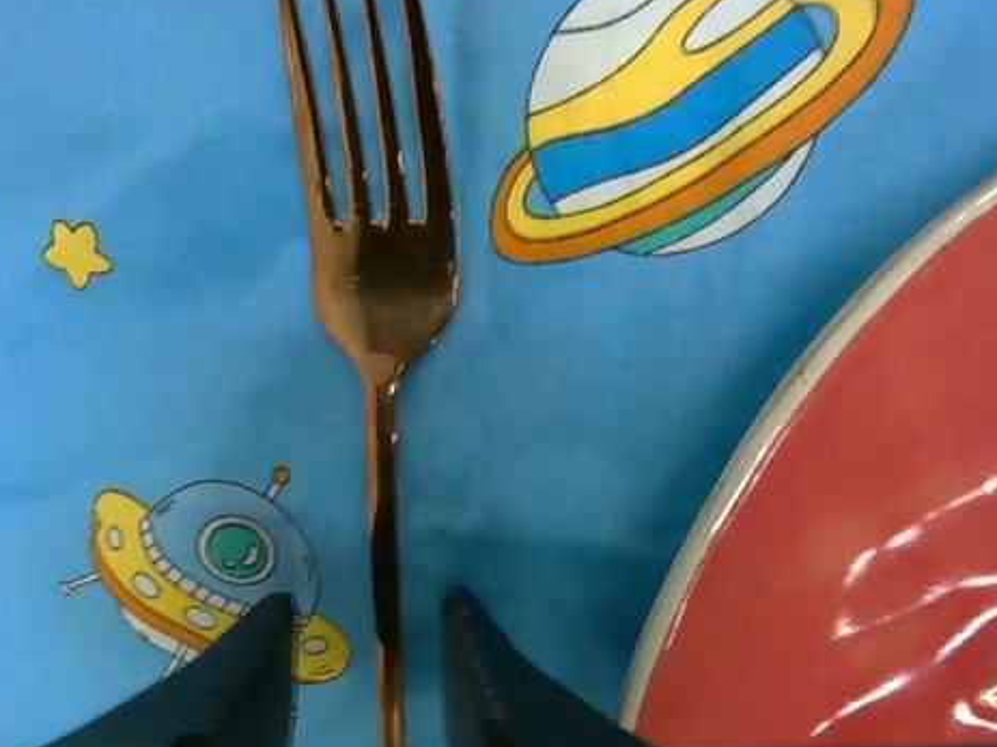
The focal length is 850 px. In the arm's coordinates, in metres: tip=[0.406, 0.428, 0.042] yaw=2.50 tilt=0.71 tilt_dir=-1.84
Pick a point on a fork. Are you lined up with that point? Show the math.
Fork: pixel (377, 259)
Spot straight below the gripper: (368, 610)
Error right in the image ~ 0.005 m
Error up in the image ~ 0.059 m
Image right, in the arm's axes = (cos(yaw), sin(yaw)) = (cos(2.50), sin(2.50)) = (-0.801, 0.598)
Image up, in the arm's axes = (-sin(yaw), cos(yaw)) = (-0.598, -0.801)
Move = error right * image right + error up * image up = 0.005 * (-0.801, 0.598) + 0.059 * (-0.598, -0.801) = (-0.039, -0.044) m
Target = tip + move = (0.406, 0.428) + (-0.039, -0.044) = (0.367, 0.384) m
Length of the move = sqrt((-0.039)**2 + (-0.044)**2) = 0.059 m
Lined up (within 0.02 m)? 0.059 >= 0.02, so no
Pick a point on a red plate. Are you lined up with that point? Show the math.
Red plate: pixel (911, 560)
Spot straight below the gripper: (368, 610)
Error right in the image ~ 0.080 m
Error up in the image ~ 0.018 m
Image right, in the arm's axes = (cos(yaw), sin(yaw)) = (cos(2.50), sin(2.50)) = (-0.801, 0.598)
Image up, in the arm's axes = (-sin(yaw), cos(yaw)) = (-0.598, -0.801)
Move = error right * image right + error up * image up = 0.080 * (-0.801, 0.598) + 0.018 * (-0.598, -0.801) = (-0.075, 0.033) m
Target = tip + move = (0.406, 0.428) + (-0.075, 0.033) = (0.331, 0.461) m
Length of the move = sqrt((-0.075)**2 + 0.033**2) = 0.082 m
Lined up (within 0.02 m)? 0.082 >= 0.02, so no
